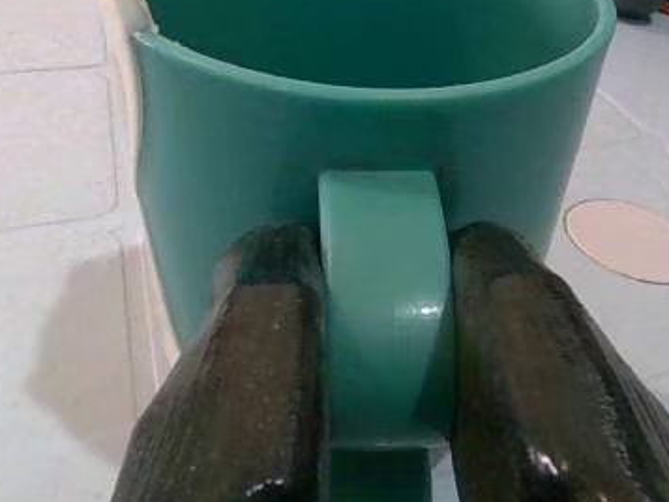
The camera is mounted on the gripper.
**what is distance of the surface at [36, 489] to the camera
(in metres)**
The depth is 0.15 m.

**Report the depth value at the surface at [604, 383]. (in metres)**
Close to 0.06 m.

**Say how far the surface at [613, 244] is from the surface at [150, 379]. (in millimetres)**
Just about 152 mm.

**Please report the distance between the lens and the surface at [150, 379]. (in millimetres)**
Maybe 175 mm.

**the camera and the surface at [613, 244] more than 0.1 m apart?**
Yes.

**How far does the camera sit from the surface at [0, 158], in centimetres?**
Its depth is about 24 cm.

